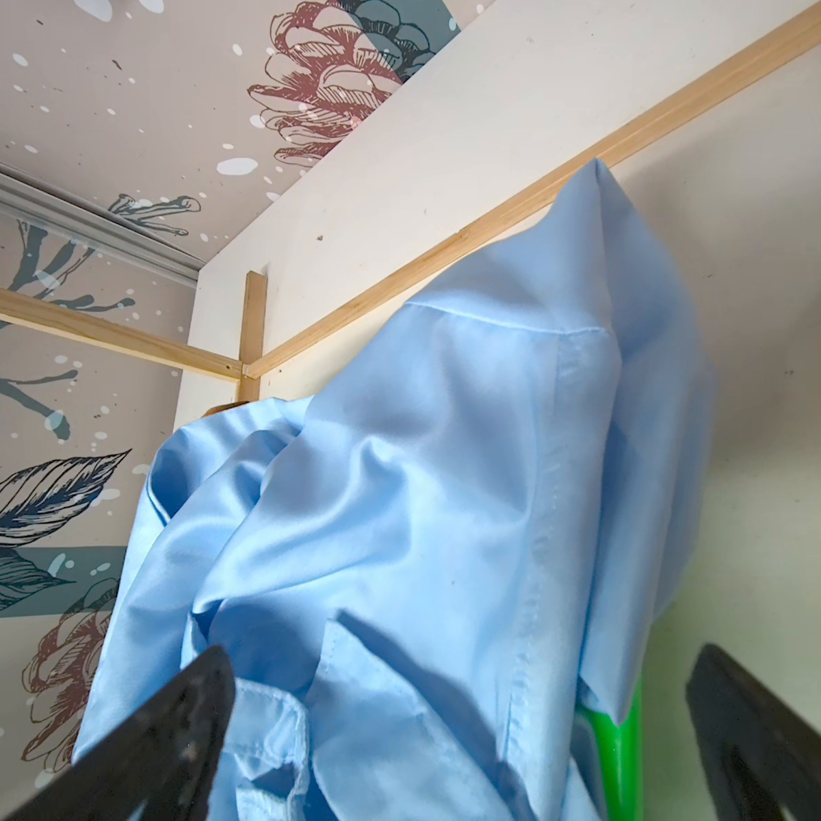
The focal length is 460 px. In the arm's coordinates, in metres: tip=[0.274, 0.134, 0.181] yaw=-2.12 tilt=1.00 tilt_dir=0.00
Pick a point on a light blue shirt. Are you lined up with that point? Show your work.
Light blue shirt: pixel (421, 540)
Going straight down, the gripper lands at: (567, 645)
Error right in the picture ≈ -0.053 m
Error up in the picture ≈ 0.030 m
Picture right, in the arm's axes = (cos(yaw), sin(yaw)) = (cos(-2.12), sin(-2.12)) = (-0.522, -0.853)
Picture up, in the arm's axes = (-sin(yaw), cos(yaw)) = (0.853, -0.522)
Move = error right × picture right + error up × picture up = -0.053 × (-0.522, -0.853) + 0.030 × (0.853, -0.522) = (0.053, 0.030) m
Target = tip + move = (0.274, 0.134) + (0.053, 0.030) = (0.327, 0.164) m
Length of the move = √(0.053² + 0.030²) = 0.061 m
Lined up (within 0.02 m)? 0.061 ≥ 0.02, so no
